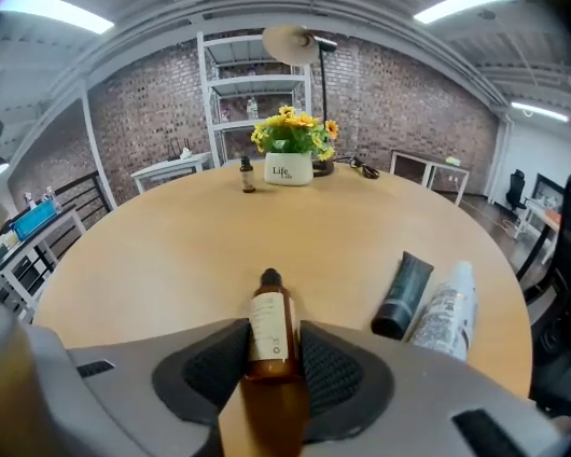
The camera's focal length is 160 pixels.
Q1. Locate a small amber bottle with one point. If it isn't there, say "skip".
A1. column 272, row 336

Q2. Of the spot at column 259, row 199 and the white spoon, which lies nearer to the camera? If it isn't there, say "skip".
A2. skip

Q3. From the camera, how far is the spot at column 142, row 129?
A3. 65.3 inches

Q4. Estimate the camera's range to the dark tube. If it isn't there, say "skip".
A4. 4.0 inches

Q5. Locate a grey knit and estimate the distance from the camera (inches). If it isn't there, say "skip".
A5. skip

